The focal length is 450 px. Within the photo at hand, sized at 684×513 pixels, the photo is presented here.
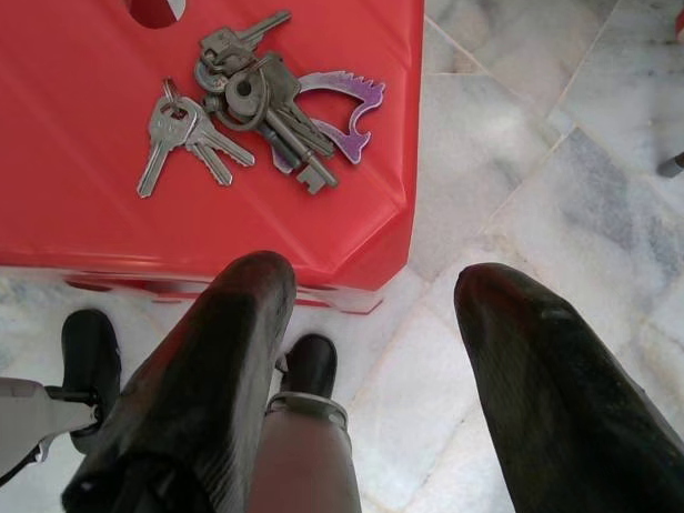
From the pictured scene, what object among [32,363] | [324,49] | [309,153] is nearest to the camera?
[309,153]

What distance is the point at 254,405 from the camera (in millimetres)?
68

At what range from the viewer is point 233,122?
19.5 centimetres

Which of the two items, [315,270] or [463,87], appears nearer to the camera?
[315,270]

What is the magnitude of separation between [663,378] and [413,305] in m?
0.384

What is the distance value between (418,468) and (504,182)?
42.8 cm

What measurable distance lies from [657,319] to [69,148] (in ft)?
2.476

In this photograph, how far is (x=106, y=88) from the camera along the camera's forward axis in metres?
0.205

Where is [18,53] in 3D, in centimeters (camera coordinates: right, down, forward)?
(-15.2, -9.5, 20.7)

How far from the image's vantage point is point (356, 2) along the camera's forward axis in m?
0.213

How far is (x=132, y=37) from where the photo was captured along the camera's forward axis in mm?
208

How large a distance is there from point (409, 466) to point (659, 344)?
0.408 metres

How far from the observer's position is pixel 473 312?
91 millimetres

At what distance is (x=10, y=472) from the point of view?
1.319ft

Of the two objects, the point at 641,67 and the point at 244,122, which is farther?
the point at 641,67

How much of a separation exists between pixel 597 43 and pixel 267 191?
70.5 centimetres

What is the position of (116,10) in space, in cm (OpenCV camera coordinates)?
(-10.8, -11.8, 20.9)

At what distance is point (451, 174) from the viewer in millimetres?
653

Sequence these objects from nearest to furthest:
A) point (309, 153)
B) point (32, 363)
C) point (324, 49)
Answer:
point (309, 153) → point (324, 49) → point (32, 363)

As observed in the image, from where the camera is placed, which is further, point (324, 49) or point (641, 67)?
point (641, 67)

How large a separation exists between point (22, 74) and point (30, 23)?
0.025m

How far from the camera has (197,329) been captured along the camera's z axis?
0.215 feet

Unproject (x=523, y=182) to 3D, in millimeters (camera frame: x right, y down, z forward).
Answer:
(269, -110, 655)
